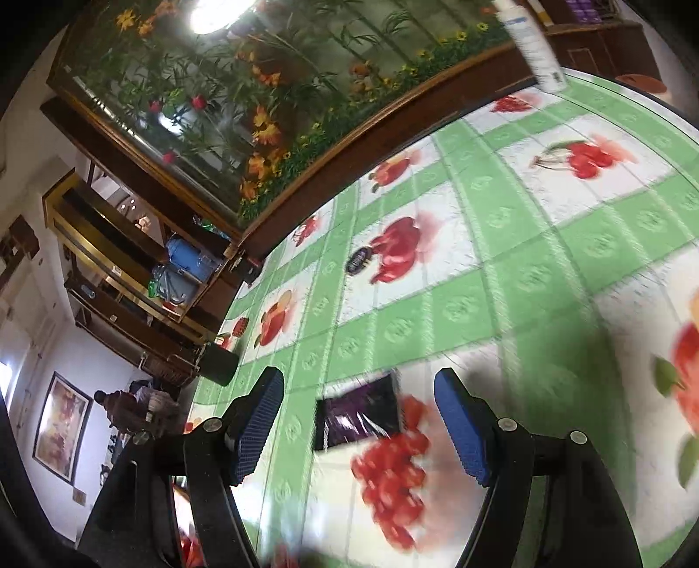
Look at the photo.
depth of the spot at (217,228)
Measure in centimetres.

130.7 centimeters

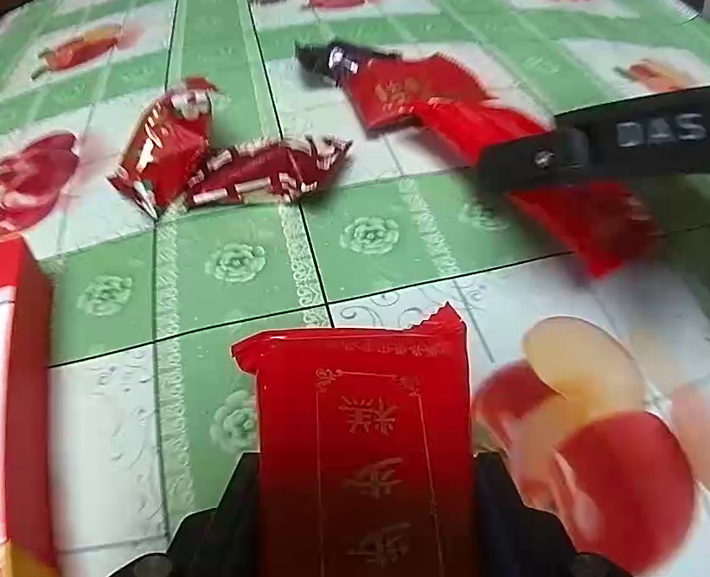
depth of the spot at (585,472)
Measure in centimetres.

13.8 centimeters

